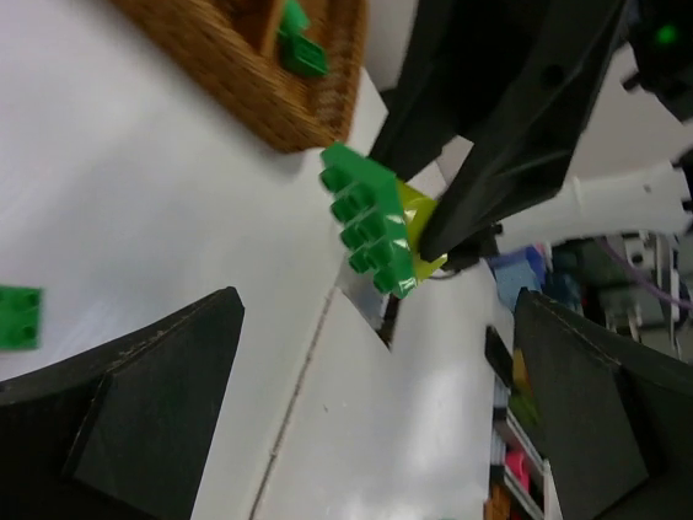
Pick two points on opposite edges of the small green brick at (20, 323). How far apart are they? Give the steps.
Actual size: about 3.0 cm
Edges: (20, 288), (20, 349)
Size in pixels = 349 - 288 = 61 px
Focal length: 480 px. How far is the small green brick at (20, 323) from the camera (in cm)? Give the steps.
Depth = focal length * actual size / size in pixels = 480 * 3.0 / 61 = 23.6 cm
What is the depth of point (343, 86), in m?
0.529
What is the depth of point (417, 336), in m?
0.675
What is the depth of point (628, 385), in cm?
8.0
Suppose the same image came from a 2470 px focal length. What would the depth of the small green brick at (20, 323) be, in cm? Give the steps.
Depth = focal length * actual size / size in pixels = 2470 * 3.0 / 61 = 121.5 cm
